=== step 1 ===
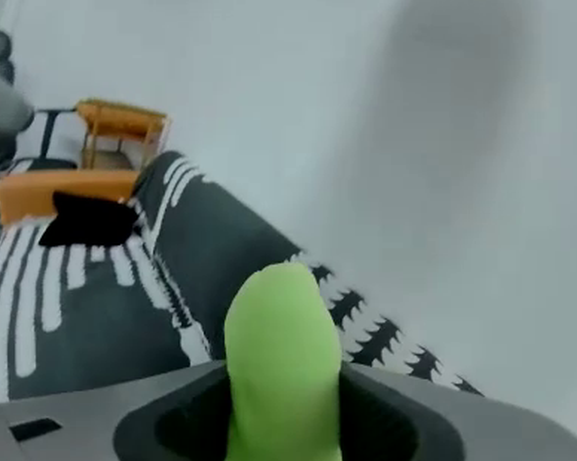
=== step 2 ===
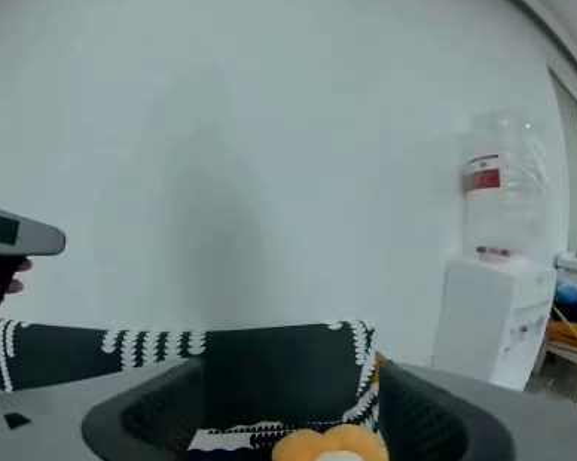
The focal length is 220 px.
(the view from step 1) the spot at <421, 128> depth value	261 mm
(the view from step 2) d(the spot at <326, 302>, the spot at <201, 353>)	392 mm
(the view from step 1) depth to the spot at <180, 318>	489 mm
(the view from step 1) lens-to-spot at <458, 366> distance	221 mm
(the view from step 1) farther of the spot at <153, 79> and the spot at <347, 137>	The spot at <153, 79>
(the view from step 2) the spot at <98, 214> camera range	547 mm
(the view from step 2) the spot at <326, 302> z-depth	662 mm
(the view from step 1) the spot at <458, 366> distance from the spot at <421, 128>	319 mm
